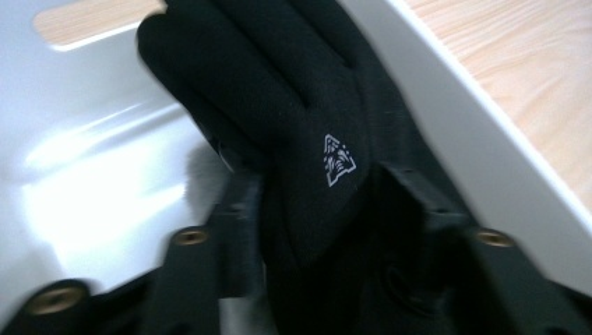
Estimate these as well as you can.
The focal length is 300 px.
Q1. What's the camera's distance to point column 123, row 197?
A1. Somewhere near 0.174 m.

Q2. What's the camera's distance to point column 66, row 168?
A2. Somewhere near 0.171 m.

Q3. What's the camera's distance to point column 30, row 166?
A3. Somewhere near 0.165 m.

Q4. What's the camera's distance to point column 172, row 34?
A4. Somewhere near 0.099 m.

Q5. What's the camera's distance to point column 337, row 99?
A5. Somewhere near 0.102 m.

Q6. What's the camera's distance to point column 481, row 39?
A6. Somewhere near 0.286 m.

